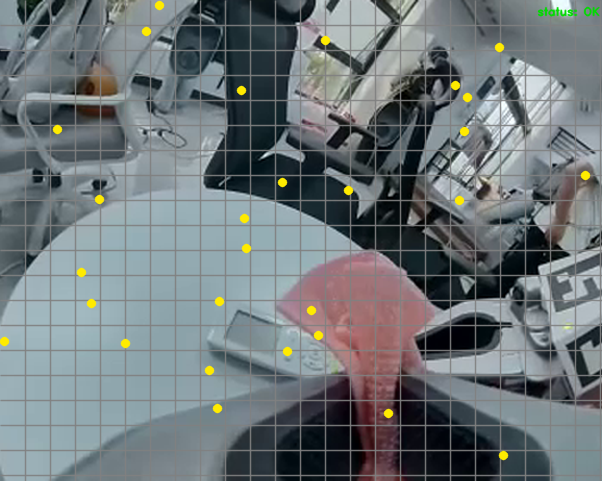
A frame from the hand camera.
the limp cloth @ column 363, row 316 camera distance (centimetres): 9.5
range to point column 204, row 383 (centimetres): 19.9
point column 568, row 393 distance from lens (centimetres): 10.7
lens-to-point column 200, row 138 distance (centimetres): 201.9
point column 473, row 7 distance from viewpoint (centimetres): 221.4
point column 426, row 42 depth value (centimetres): 225.9
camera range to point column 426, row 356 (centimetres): 18.4
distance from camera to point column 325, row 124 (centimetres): 301.1
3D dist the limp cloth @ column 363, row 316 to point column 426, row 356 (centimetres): 13.6
